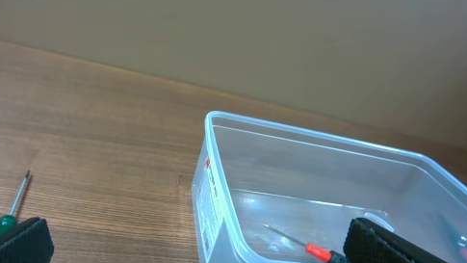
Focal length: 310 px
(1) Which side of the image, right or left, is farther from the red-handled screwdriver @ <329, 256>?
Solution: left
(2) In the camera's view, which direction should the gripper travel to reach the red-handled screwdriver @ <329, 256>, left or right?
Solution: right
